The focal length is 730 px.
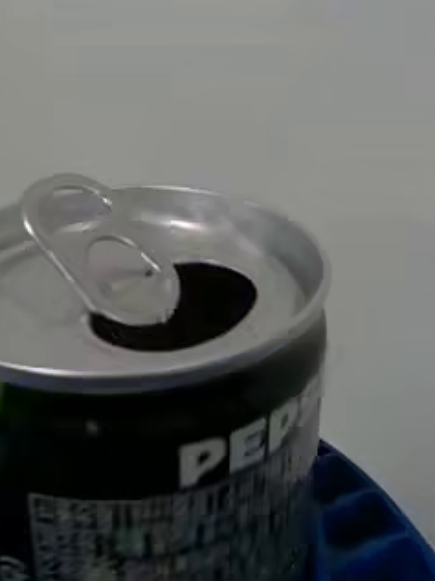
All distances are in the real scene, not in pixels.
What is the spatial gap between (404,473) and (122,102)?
0.20m

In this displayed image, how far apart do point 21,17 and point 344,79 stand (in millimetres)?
133

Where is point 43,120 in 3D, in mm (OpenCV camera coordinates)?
(-75, -73, 300)

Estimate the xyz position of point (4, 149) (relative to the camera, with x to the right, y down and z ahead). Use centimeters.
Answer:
(-9.5, -6.3, 31.2)

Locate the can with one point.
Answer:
(133, 460)

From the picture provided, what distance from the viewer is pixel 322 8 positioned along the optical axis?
247 mm

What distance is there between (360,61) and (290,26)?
0.089 feet

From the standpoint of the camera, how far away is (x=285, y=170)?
0.28 m

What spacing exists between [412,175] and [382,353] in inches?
2.89

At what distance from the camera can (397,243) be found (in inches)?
10.75

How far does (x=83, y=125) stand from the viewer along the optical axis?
0.29 m

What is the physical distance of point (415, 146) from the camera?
256mm

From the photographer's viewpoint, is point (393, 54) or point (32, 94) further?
point (32, 94)

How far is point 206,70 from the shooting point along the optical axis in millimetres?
269

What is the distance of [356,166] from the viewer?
266 mm

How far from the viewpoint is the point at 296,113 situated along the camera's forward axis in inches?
10.43
